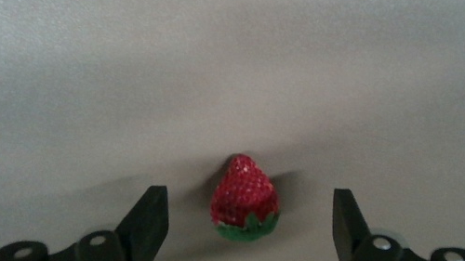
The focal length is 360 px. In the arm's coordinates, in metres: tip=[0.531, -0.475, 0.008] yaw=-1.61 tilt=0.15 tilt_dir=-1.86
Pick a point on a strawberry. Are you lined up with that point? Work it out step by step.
Strawberry: pixel (243, 199)
Where the gripper would land: (250, 215)
Gap right in the picture ≈ -0.002 m
Gap up in the picture ≈ 0.012 m
Picture right, in the arm's axes = (cos(yaw), sin(yaw)) = (cos(-1.61), sin(-1.61)) = (-0.039, -0.999)
Picture up, in the arm's axes = (-sin(yaw), cos(yaw)) = (0.999, -0.039)
Move = gap right · picture right + gap up · picture up = -0.002 · (-0.039, -0.999) + 0.012 · (0.999, -0.039) = (0.012, 0.002) m
Goal = tip + move = (0.531, -0.475) + (0.012, 0.002) = (0.543, -0.473) m
Length of the move = √(0.012² + 0.002²) = 0.012 m
Lined up (within 0.02 m)? 0.012 < 0.02, so yes
